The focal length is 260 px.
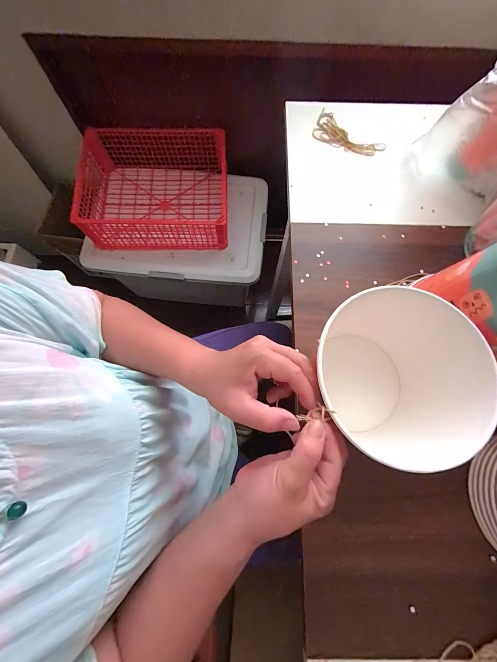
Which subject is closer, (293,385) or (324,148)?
(293,385)

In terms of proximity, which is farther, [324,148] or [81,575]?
[324,148]

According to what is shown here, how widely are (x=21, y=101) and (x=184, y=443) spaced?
1.021 metres

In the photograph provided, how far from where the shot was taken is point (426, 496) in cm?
32.9

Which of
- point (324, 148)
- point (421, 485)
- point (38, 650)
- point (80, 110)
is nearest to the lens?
point (38, 650)

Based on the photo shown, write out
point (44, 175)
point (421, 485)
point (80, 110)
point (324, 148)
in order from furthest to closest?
point (44, 175), point (80, 110), point (324, 148), point (421, 485)

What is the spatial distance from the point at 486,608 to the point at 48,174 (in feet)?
4.638

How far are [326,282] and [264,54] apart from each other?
24.99 inches

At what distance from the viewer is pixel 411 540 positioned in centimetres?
31.7

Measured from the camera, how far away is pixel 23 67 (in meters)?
0.644

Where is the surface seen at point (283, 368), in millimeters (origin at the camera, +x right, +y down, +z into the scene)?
(31, 33, 225)

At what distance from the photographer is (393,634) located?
291mm

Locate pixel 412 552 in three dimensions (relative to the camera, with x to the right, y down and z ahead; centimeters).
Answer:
(20.0, 27.0, 31.3)

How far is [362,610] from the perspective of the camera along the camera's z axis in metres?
0.297

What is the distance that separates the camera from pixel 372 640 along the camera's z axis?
29.0cm

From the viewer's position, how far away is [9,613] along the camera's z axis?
15.3 cm

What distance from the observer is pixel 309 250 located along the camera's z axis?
416 millimetres

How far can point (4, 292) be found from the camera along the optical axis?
0.207 meters

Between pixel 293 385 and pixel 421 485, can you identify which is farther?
pixel 421 485

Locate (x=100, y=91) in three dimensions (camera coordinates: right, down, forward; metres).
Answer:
(-0.401, -0.647, 0.694)

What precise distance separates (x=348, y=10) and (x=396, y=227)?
534 mm

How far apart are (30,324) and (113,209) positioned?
849 millimetres

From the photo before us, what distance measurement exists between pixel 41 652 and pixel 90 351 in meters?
0.221
